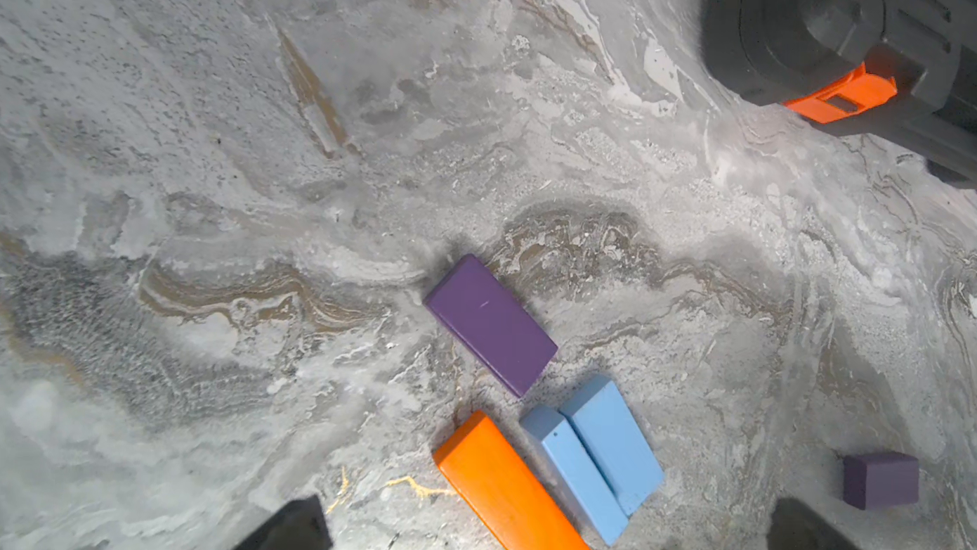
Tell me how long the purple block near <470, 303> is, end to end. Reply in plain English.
Roughly 6.0 cm at its longest.
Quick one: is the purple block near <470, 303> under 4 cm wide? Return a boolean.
True
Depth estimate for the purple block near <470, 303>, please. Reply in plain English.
20.7 cm or so.
